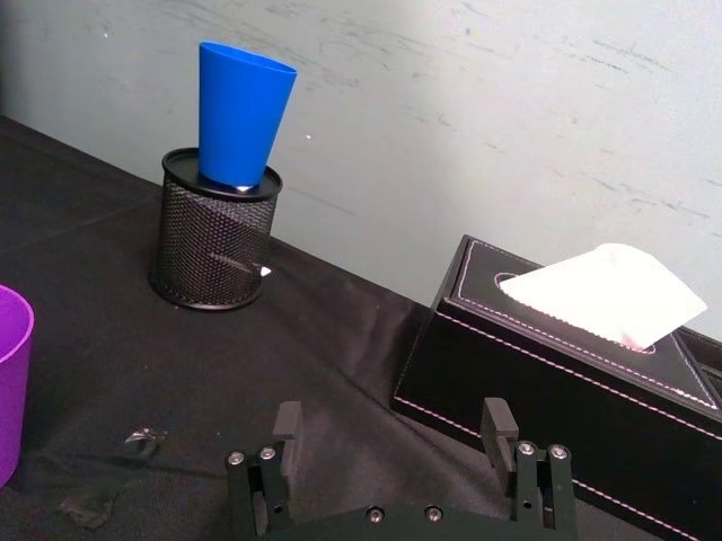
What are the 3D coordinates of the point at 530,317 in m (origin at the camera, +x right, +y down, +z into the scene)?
(0.110, 0.030, 0.285)

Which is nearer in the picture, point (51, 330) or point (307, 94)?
point (51, 330)

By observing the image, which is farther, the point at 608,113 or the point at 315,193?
the point at 315,193

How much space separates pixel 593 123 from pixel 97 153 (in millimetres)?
860

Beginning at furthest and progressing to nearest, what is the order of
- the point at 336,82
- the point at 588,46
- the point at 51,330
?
the point at 336,82 → the point at 588,46 → the point at 51,330

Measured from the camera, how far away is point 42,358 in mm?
256

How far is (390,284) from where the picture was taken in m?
0.74

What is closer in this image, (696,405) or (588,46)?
(696,405)

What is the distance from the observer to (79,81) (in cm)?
80.7

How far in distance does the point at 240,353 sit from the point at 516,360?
181mm

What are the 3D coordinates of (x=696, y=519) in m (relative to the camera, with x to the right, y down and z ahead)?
(0.212, 0.156, 0.278)

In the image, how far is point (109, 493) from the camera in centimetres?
20.5

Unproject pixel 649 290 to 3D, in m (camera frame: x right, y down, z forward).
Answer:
(0.190, 0.013, 0.289)

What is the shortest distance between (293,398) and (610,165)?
0.51 m

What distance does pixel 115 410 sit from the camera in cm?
24.1

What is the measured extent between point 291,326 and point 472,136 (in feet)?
1.33

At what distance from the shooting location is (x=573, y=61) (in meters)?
0.54

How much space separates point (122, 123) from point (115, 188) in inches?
17.49

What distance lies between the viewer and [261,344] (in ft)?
1.05

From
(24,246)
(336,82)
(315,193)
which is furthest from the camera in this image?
(315,193)

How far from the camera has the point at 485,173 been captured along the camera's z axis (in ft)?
2.04

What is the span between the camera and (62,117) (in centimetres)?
85.2

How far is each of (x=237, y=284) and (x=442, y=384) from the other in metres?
0.17
